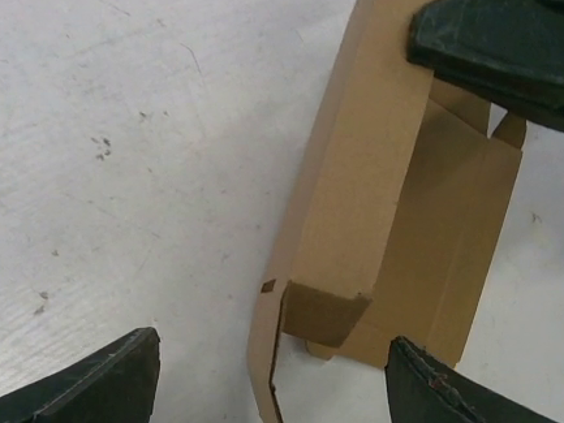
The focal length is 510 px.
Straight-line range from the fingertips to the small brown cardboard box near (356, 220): forty-three millimetres.
